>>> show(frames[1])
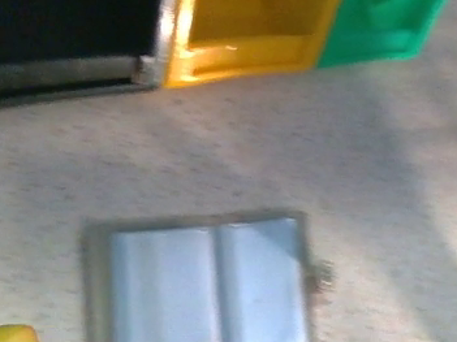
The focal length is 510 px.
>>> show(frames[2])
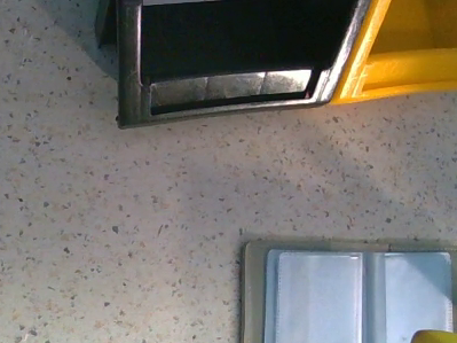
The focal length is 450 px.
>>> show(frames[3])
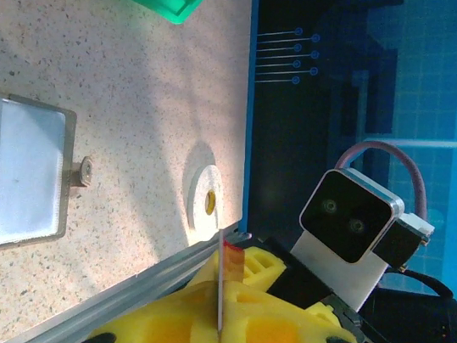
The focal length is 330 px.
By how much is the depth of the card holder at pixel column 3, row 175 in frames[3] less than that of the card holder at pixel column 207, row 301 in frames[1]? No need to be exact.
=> 5 inches
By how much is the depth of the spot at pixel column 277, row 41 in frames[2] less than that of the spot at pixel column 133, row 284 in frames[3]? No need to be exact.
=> 4 inches
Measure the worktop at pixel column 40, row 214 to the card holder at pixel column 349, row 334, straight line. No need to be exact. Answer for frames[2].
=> around 8 inches
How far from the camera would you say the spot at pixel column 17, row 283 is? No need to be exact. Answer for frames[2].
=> around 8 inches
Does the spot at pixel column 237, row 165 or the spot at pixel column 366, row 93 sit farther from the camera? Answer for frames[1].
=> the spot at pixel column 366, row 93
